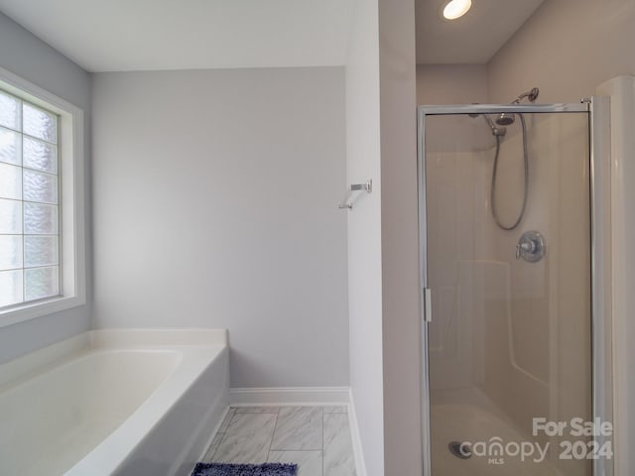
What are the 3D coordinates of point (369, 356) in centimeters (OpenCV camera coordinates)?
(22, 51, 104)

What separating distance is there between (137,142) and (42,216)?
742mm

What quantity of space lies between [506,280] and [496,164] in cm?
52

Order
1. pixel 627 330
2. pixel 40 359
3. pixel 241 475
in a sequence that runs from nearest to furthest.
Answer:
pixel 627 330
pixel 241 475
pixel 40 359

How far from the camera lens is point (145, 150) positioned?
171 cm

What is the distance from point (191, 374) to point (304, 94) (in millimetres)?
1885

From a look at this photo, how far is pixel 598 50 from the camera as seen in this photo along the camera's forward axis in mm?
1004

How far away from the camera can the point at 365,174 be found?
41.8 inches

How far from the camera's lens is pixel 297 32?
1.42 m

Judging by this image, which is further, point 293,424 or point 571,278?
point 293,424

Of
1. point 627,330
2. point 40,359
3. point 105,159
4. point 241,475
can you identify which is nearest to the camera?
point 627,330

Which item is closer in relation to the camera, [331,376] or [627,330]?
[627,330]

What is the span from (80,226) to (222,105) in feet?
4.18

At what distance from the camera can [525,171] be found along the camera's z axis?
1074 mm

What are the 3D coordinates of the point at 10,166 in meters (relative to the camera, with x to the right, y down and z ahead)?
(-1.77, -0.42, 1.40)

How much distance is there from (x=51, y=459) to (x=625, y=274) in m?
2.73

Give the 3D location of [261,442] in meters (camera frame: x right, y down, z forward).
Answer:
(-0.32, 1.17, 1.39)

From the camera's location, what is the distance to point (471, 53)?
5.01 feet

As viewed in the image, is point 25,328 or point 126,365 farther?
point 126,365

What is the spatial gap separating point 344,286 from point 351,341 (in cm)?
36

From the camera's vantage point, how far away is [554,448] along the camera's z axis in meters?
1.05

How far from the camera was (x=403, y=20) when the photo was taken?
2.64 feet

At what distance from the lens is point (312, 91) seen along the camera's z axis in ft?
5.55
